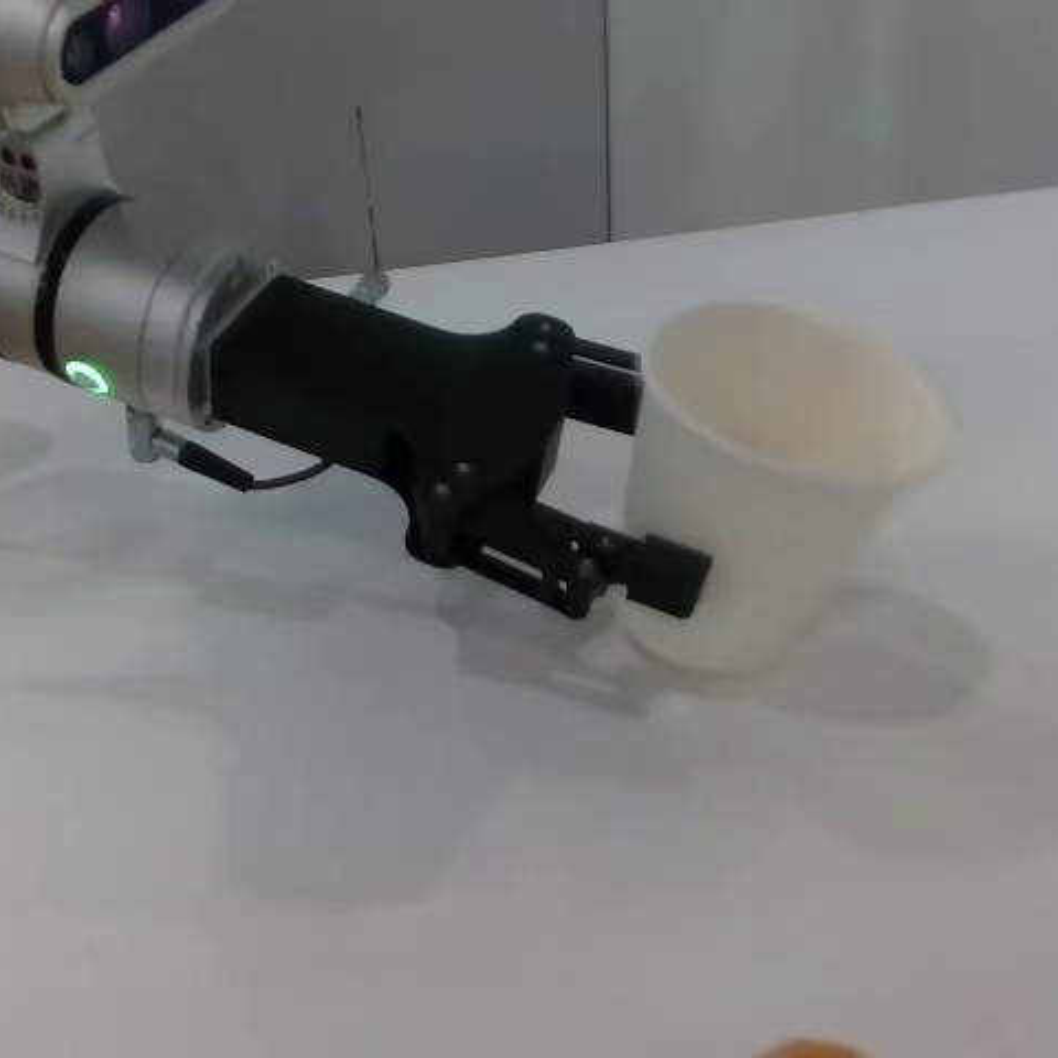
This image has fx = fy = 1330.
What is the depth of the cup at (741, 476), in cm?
34.6
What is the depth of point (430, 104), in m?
1.705
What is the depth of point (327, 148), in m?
1.721
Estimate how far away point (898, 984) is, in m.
0.284
